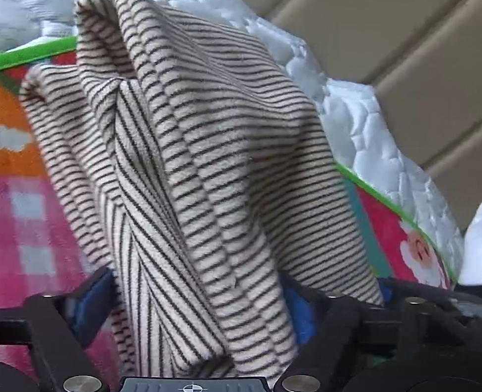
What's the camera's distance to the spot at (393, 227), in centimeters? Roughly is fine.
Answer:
Approx. 37 centimeters
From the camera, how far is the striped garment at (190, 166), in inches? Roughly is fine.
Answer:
Approx. 4 inches
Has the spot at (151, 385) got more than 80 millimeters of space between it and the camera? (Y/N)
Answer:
N
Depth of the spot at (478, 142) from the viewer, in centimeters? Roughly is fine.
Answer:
Approx. 55 centimeters
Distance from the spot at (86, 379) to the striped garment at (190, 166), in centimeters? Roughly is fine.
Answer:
Approx. 7 centimeters
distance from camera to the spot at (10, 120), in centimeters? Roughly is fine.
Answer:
Approx. 15 centimeters
